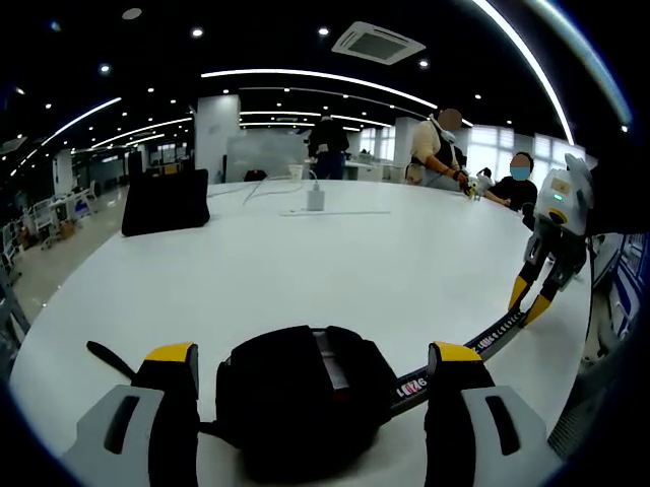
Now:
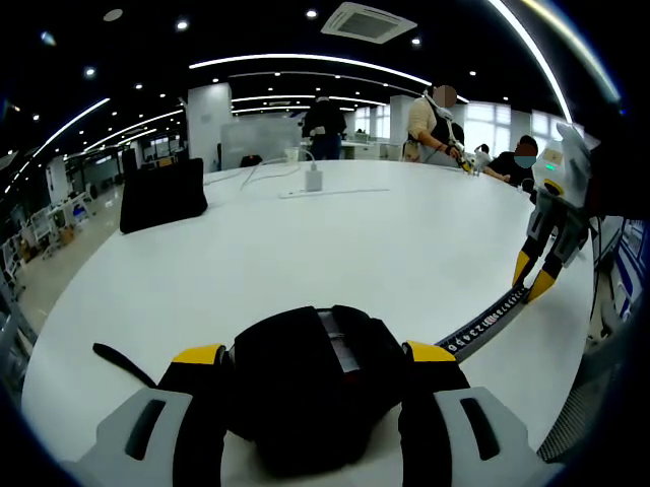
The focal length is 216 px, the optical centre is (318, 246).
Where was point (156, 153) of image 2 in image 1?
[162, 159]
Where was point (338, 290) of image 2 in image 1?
[334, 310]
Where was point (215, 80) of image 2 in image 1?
[226, 91]
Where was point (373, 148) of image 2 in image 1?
[376, 169]
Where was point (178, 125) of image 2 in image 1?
[186, 132]
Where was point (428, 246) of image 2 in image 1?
[425, 269]
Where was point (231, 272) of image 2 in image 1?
[229, 285]
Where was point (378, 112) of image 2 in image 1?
[383, 133]
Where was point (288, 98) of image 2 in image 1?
[296, 115]
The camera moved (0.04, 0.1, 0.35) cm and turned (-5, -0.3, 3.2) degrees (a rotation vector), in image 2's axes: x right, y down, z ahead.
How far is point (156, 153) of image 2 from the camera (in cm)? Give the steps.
In image 1: (162, 159)
Lens distortion: too large to triangulate
Depth ≈ 404.4 cm
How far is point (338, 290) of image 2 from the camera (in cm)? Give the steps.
In image 1: (334, 310)
Lens distortion: small
Corrected for the turn = (334, 310) rotated by (5, 0.3, -3.2) degrees = (338, 289)
Parallax in y = 289 - 290 = -1 px, too small to triangulate
Depth ≈ 21.8 cm
